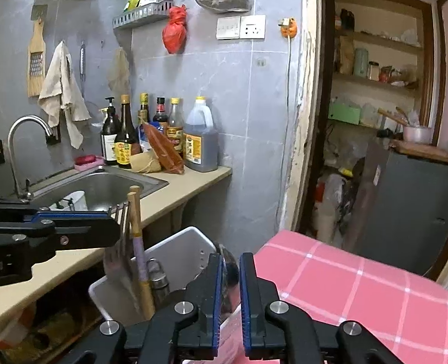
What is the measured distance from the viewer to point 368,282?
1.108 ft

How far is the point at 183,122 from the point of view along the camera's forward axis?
2.961 ft

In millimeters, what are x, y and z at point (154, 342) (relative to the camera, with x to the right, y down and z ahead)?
(-20, 46, 56)

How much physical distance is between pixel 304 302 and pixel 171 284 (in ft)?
0.760

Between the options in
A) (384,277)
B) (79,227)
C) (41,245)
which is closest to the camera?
(41,245)

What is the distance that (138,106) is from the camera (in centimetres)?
95.8

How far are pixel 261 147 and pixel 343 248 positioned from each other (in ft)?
3.967

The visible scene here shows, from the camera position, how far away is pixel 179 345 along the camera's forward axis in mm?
60

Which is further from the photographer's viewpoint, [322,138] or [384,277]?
[322,138]

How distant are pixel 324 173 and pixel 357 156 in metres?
0.345

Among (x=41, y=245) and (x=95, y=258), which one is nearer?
(x=41, y=245)

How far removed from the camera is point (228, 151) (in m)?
0.858

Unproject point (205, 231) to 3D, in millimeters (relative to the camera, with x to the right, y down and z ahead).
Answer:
(-83, 215, 1031)

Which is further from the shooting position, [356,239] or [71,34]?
[356,239]

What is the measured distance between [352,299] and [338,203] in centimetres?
139.3

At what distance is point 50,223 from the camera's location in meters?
0.102

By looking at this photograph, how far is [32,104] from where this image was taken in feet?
1.986

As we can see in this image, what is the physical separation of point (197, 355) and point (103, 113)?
996 mm

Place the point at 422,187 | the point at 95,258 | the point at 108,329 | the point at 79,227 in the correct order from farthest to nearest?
the point at 422,187 > the point at 95,258 > the point at 79,227 > the point at 108,329

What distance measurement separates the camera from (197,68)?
0.810 m

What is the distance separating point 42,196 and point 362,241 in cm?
141.3

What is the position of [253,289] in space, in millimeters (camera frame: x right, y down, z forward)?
(12, 41, 87)

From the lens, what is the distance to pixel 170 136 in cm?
88.8
